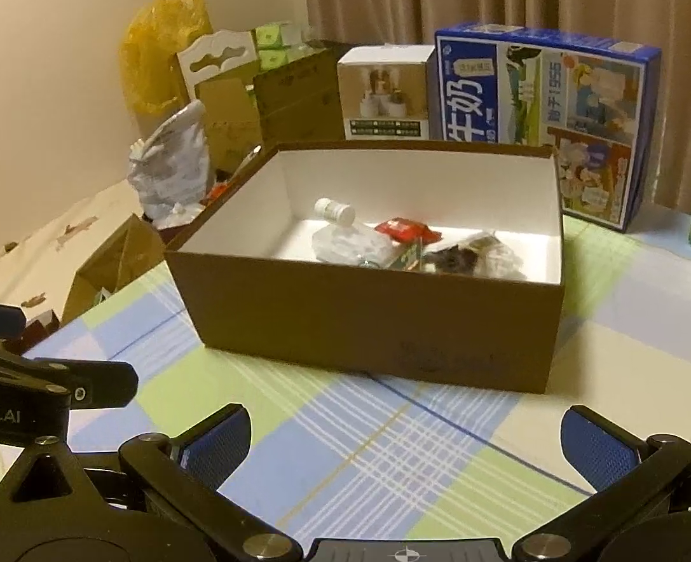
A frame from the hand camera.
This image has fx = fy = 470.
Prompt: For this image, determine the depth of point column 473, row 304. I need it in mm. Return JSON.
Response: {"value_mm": 325}

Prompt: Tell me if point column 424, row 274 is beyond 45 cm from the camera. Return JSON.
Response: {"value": false}

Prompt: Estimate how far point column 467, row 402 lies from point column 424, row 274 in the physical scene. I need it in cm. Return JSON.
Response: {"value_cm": 12.3}

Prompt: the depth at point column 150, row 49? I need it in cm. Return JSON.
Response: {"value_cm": 140.8}

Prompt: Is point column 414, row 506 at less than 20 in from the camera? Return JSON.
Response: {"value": true}

